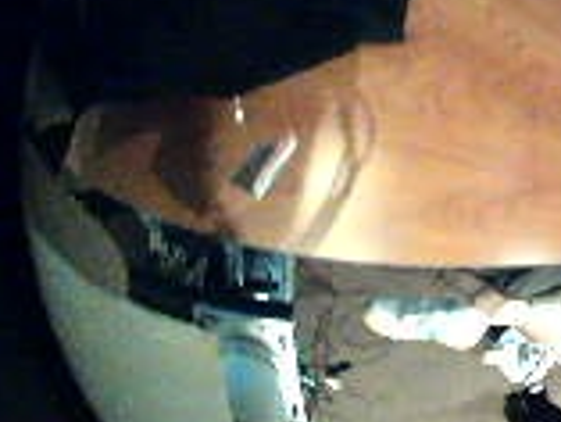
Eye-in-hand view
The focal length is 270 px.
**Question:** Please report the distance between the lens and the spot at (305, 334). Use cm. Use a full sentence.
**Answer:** From the lens, the spot at (305, 334) is about 117.8 cm away.

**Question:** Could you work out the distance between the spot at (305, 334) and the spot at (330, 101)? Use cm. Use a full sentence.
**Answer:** A straight line from the spot at (305, 334) to the spot at (330, 101) would be 110.3 cm long.

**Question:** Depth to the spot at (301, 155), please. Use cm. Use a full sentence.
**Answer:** In this image, the depth of the spot at (301, 155) is roughly 25.5 cm.

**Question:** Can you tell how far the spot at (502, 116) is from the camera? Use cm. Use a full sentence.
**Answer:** The spot at (502, 116) has a depth from the camera of 20.3 cm.

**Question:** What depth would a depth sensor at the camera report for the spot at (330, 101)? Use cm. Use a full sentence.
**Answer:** The z-distance from the camera to the spot at (330, 101) is 23.9 cm.

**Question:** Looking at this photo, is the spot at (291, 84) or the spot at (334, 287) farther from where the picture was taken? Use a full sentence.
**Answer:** Checking the spot at (291, 84) against the spot at (334, 287), the farther from the camera turns out to be the spot at (334, 287).

